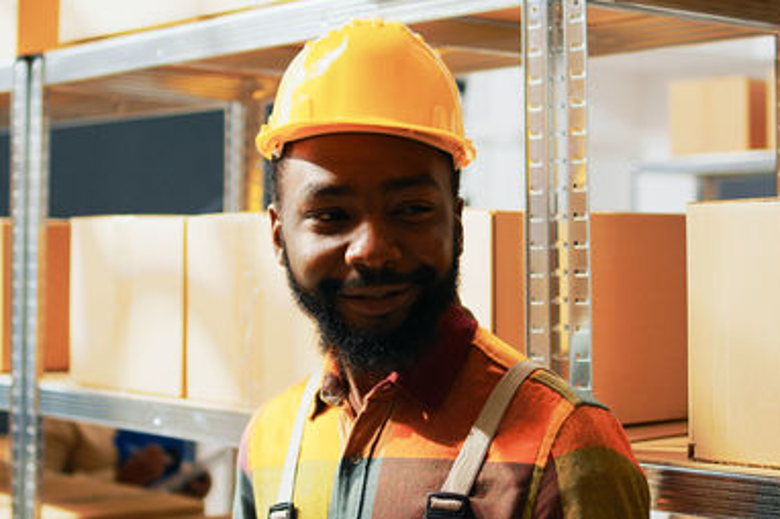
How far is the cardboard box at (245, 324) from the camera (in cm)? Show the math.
Opposite edges: (252, 213), (252, 409)
Actual size ≈ 34.1 cm
Size in pixels = 409 - 213 = 196 px
Focal length ≈ 1220 px
Depth = focal length · actual size / size in pixels = 1220 · 34.1 / 196 = 212.3 cm
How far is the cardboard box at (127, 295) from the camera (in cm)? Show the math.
Opposite edges: (127, 215), (127, 391)
Actual size ≈ 33.9 cm
Size in pixels = 391 - 215 = 176 px
Depth = focal length · actual size / size in pixels = 1220 · 33.9 / 176 = 235.0 cm
